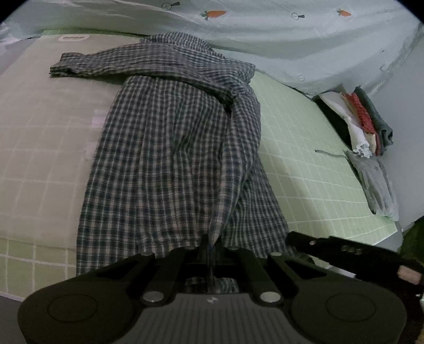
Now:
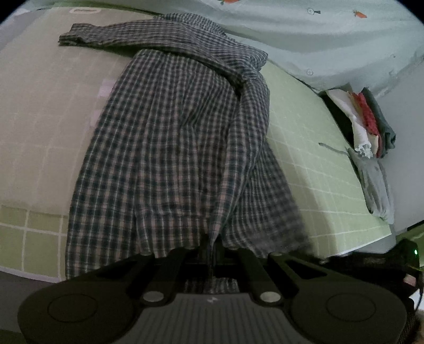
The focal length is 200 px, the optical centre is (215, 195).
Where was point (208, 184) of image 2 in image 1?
[205, 206]
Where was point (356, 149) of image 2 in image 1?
[354, 150]
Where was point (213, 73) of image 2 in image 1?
[202, 94]
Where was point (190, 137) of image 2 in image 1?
[184, 162]
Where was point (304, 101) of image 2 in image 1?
[297, 108]
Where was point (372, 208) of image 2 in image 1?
[375, 208]
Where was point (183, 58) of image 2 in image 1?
[171, 82]
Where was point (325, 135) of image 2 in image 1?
[322, 140]
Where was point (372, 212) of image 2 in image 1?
[375, 212]
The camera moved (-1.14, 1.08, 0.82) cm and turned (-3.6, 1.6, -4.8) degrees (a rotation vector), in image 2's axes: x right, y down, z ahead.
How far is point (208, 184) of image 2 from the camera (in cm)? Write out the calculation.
Match in image 1: (205, 206)
Lens distortion: small
Without the rotation = (205, 206) rotated by (3.6, -1.6, 4.8) degrees = (199, 192)
Disparity in x = 199 − 208 = -9 px, too small to triangulate
Depth by eye ≈ 21.6 cm
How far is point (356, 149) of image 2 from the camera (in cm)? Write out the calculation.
Match in image 1: (354, 150)
Lens distortion: too large to triangulate
Depth by eye ≈ 66.5 cm
